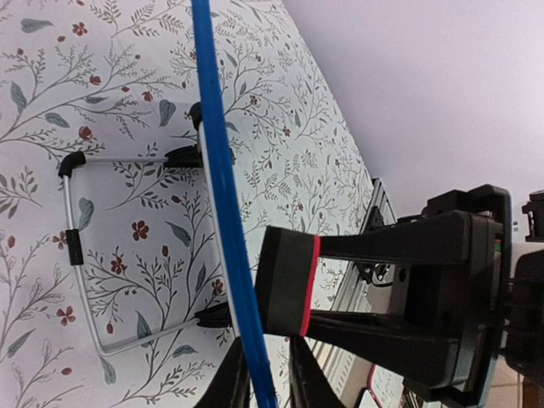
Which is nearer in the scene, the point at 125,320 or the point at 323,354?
the point at 125,320

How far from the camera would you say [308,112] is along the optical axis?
1.654ft

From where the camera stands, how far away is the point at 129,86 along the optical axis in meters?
0.238

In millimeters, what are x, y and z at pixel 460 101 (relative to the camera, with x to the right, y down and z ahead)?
(434, -224, 535)

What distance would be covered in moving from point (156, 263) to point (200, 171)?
0.104 meters

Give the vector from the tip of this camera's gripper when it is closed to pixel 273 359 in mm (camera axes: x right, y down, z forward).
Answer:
(4, 134, 211)

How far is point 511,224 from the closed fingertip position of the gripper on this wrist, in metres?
0.113

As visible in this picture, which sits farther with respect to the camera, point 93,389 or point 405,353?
point 93,389

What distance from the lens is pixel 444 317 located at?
0.100 meters

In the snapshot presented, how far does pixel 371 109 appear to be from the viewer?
647 millimetres

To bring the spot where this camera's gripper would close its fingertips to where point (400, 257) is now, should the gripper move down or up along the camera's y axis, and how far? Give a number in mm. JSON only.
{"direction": "up", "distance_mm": 30}

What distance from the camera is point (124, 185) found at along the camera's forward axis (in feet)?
0.724

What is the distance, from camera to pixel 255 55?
411mm

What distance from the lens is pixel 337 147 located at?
1.868 ft

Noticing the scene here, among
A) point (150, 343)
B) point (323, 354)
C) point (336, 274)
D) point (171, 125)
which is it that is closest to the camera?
point (150, 343)

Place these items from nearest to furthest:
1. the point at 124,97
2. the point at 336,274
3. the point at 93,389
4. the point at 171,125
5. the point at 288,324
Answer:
1. the point at 288,324
2. the point at 93,389
3. the point at 124,97
4. the point at 171,125
5. the point at 336,274

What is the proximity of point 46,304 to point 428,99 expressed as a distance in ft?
2.409

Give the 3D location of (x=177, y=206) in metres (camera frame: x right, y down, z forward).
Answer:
(-0.085, 0.006, 0.258)

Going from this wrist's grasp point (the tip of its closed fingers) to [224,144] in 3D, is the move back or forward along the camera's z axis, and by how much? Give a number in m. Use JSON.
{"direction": "back", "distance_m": 0.020}

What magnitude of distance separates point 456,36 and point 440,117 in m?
0.195

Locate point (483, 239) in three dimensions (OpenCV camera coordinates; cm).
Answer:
(8.5, 1.6, 9.3)

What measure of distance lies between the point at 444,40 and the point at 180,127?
572 millimetres

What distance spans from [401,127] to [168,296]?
0.635 metres

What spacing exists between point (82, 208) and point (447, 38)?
69.0cm

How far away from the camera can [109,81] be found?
0.726ft

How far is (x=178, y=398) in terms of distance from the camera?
0.207 m

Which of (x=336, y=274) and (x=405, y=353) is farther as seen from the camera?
(x=336, y=274)
